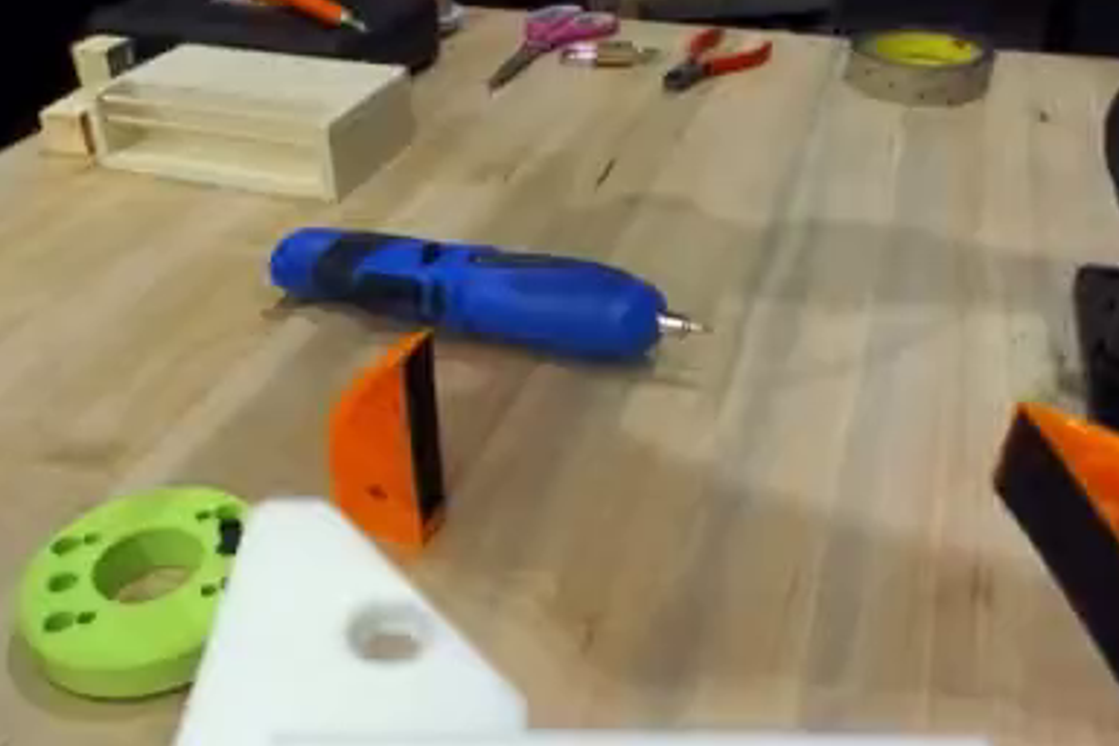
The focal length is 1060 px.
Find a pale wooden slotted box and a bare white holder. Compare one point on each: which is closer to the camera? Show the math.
Pale wooden slotted box: pixel (222, 112), depth ~ 68.3 cm
Bare white holder: pixel (324, 665), depth ~ 13.1 cm
Depths: 13.1 < 68.3
Answer: bare white holder
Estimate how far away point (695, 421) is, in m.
0.470
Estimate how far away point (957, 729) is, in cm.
33.4
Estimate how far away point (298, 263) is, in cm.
54.2
